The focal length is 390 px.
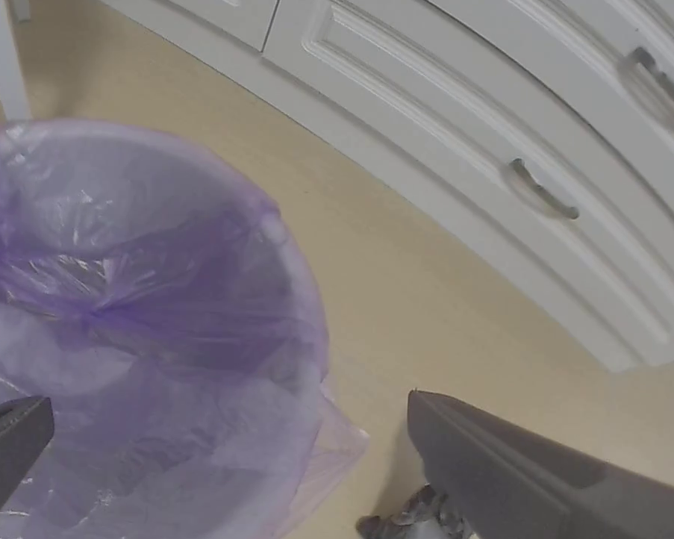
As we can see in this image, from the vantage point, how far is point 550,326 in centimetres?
63.4

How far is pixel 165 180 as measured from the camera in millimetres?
199

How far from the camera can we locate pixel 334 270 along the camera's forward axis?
1.619 ft

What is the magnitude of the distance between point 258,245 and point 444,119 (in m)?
0.35

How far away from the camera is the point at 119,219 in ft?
0.69

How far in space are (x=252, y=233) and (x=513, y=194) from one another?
1.336 feet

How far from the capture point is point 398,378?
0.48 metres

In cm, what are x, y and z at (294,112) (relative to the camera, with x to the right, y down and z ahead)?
(-5.6, -23.2, 54.7)

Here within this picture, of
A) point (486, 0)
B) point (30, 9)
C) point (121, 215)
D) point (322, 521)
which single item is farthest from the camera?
point (30, 9)

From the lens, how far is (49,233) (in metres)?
0.19

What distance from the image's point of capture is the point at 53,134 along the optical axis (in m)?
0.16

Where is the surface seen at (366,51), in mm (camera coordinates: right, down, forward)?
(46, -251, 422)

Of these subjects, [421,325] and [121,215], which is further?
[421,325]

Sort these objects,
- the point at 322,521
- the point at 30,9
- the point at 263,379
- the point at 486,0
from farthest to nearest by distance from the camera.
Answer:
the point at 30,9, the point at 322,521, the point at 486,0, the point at 263,379

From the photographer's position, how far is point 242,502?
0.467 ft

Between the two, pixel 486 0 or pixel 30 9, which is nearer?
pixel 486 0

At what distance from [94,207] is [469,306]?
50.6 cm

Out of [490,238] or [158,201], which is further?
[490,238]

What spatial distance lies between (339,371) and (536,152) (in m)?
0.34

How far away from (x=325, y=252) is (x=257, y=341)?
0.30 metres

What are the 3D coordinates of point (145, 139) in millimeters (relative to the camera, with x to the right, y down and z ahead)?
(-101, -70, 183)

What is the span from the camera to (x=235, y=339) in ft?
0.71

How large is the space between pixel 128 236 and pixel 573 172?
0.47m
